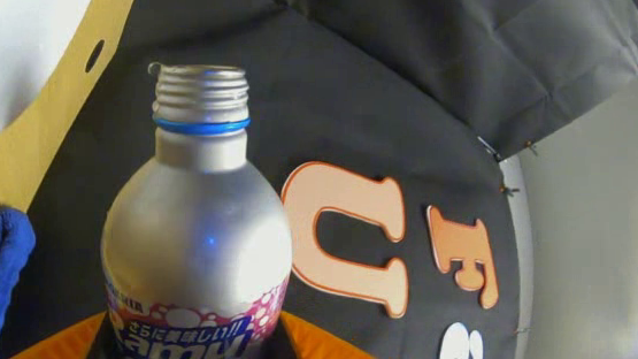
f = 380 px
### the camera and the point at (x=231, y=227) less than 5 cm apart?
no

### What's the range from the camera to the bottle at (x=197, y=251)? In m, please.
0.088 m

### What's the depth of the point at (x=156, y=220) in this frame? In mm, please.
89 mm

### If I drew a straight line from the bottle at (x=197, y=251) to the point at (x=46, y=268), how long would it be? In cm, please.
48.3 cm

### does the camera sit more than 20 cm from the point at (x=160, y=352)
no

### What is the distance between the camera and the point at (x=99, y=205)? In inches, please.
18.9 in

